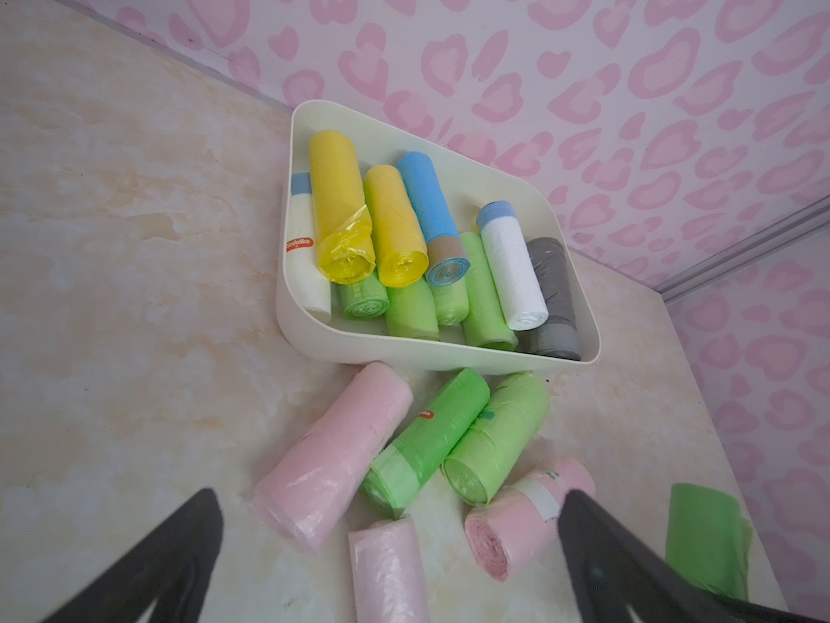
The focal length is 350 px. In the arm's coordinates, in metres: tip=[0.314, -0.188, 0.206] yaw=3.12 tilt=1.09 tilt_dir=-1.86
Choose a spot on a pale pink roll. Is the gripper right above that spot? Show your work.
Pale pink roll: pixel (302, 498)
Where the gripper would land: (261, 529)
Error right in the image: about 0.016 m
Error up in the image: about 0.014 m
Image right, in the arm's axes = (cos(yaw), sin(yaw)) = (cos(3.12), sin(3.12)) = (-1.000, 0.022)
Image up, in the arm's axes = (-sin(yaw), cos(yaw)) = (-0.022, -1.000)
Move = error right * image right + error up * image up = 0.016 * (-1.000, 0.022) + 0.014 * (-0.022, -1.000) = (-0.016, -0.014) m
New position = tip + move = (0.314, -0.188) + (-0.016, -0.014) = (0.298, -0.202) m
Length of the move = sqrt((-0.016)^2 + (-0.014)^2) = 0.021 m
Lined up (within 0.02 m)? 0.021 >= 0.02, so no
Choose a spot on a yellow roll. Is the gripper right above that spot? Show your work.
Yellow roll: pixel (343, 224)
Where the gripper would land: (261, 529)
Error right in the image: about 0.014 m
Error up in the image: about 0.204 m
Image right, in the arm's axes = (cos(yaw), sin(yaw)) = (cos(3.12), sin(3.12)) = (-1.000, 0.022)
Image up, in the arm's axes = (-sin(yaw), cos(yaw)) = (-0.022, -1.000)
Move = error right * image right + error up * image up = 0.014 * (-1.000, 0.022) + 0.204 * (-0.022, -1.000) = (-0.018, -0.204) m
New position = tip + move = (0.314, -0.188) + (-0.018, -0.204) = (0.296, -0.392) m
Length of the move = sqrt((-0.018)^2 + (-0.204)^2) = 0.205 m
Lined up (within 0.02 m)? 0.205 >= 0.02, so no
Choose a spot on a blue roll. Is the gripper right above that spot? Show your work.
Blue roll: pixel (447, 254)
Where the gripper would land: (261, 529)
Error right in the image: about 0.116 m
Error up in the image: about 0.209 m
Image right, in the arm's axes = (cos(yaw), sin(yaw)) = (cos(3.12), sin(3.12)) = (-1.000, 0.022)
Image up, in the arm's axes = (-sin(yaw), cos(yaw)) = (-0.022, -1.000)
Move = error right * image right + error up * image up = 0.116 * (-1.000, 0.022) + 0.209 * (-0.022, -1.000) = (-0.121, -0.206) m
New position = tip + move = (0.314, -0.188) + (-0.121, -0.206) = (0.193, -0.394) m
Length of the move = sqrt((-0.121)^2 + (-0.206)^2) = 0.239 m
Lined up (within 0.02 m)? 0.239 >= 0.02, so no
